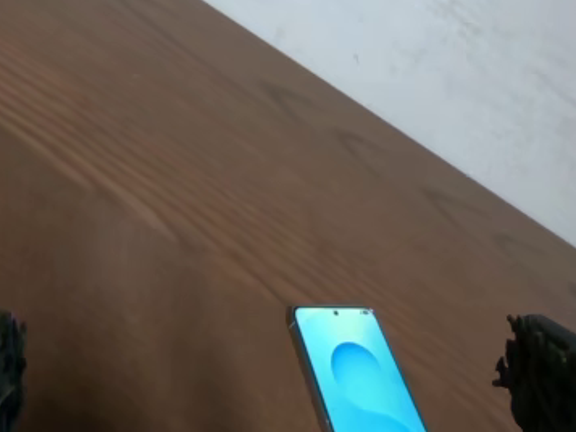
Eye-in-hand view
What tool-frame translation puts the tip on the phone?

Travel 0.058 m to the right, 0.182 m down and 0.132 m forward.

